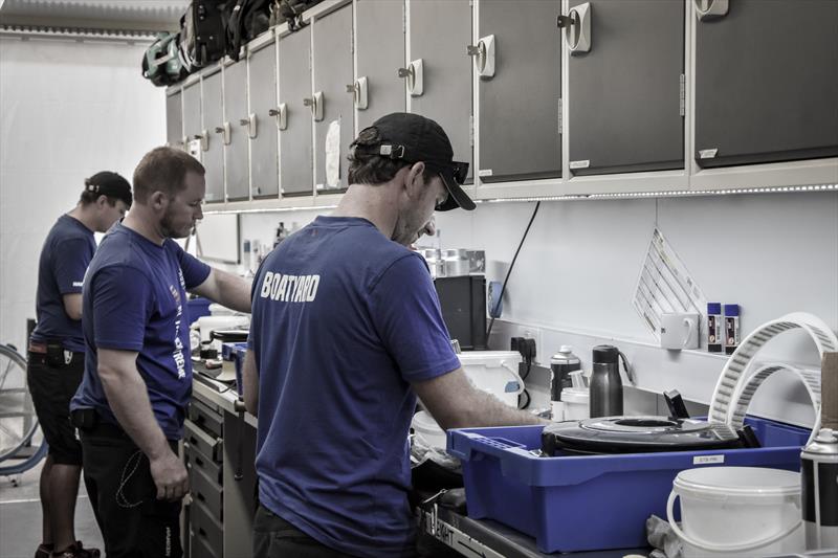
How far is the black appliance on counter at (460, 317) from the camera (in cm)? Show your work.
Opposite edges: (462, 276), (462, 350)
Physical size ≈ 22.7 cm
Size in pixels = 350 − 276 = 74 px
Focal length ≈ 1060 px
Distance from the camera = focal length × physical size / size in pixels = 1060 × 22.7 / 74 = 325.2 cm
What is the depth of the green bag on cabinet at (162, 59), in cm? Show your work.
Opposite edges: (165, 32), (165, 86)
Physical size ≈ 30.8 cm
Size in pixels = 86 − 32 = 54 px
Distance from the camera = focal length × physical size / size in pixels = 1060 × 30.8 / 54 = 604.6 cm
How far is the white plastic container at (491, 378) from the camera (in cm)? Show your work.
Opposite edges: (458, 357), (521, 357)
Physical size ≈ 17.9 cm
Size in pixels = 521 − 458 = 63 px
Distance from the camera = focal length × physical size / size in pixels = 1060 × 17.9 / 63 = 301.2 cm
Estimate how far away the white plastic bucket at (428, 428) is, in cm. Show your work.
Opposite edges: (414, 415), (444, 450)
Physical size ≈ 11.2 cm
Size in pixels = √((444 − 414)² + (450 − 415)²) = 46 px
Distance from the camera = focal length × physical size / size in pixels = 1060 × 11.2 / 46 = 258.1 cm
